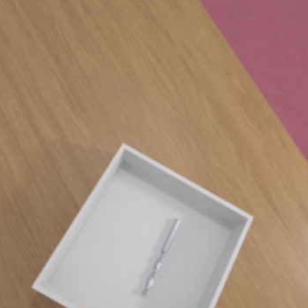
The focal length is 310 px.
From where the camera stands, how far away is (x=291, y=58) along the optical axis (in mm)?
1697

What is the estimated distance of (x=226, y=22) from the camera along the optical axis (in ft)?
5.640

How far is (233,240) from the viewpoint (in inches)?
14.65

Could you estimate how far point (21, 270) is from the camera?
359 millimetres

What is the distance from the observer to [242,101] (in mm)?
472

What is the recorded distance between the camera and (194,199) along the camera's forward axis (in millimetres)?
408

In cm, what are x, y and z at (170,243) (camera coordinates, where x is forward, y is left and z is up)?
(38.0, -2.0, -11.1)

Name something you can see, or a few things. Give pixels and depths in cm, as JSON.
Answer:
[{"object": "tray", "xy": [131, 252], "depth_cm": 37.7}]

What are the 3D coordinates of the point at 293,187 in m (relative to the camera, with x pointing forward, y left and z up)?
(0.437, -0.198, -0.048)

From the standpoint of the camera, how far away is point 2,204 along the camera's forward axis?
1.249 ft

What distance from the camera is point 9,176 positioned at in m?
0.393

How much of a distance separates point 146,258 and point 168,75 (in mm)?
262
